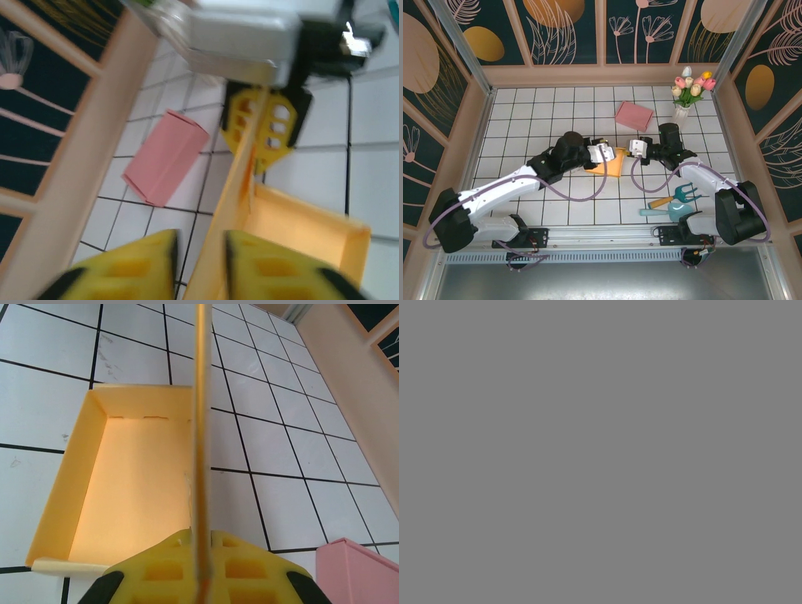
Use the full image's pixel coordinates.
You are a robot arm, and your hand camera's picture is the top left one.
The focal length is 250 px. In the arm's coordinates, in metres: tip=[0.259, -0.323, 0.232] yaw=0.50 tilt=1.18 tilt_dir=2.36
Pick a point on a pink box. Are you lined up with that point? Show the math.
Pink box: at (165, 156)
Where the gripper would land if it went straight down: (329, 293)
Offset right in the picture: about -0.190 m
Offset up in the picture: about 0.210 m
Picture right, in the arm's axes = (cos(yaw), sin(yaw)) = (cos(0.50), sin(0.50)) = (0.878, 0.479)
Picture up, in the arm's axes = (-sin(yaw), cos(yaw)) = (-0.479, 0.878)
Move = offset right * picture right + offset up * picture up = -0.190 * (0.878, 0.479) + 0.210 * (-0.479, 0.878) = (-0.267, 0.093) m
Target = tip + move = (0.259, -0.323) + (-0.267, 0.093) = (-0.008, -0.230) m
Length of the move = sqrt((-0.267)^2 + 0.093^2) = 0.283 m
Lined up (within 0.02 m)? 0.283 >= 0.02, so no
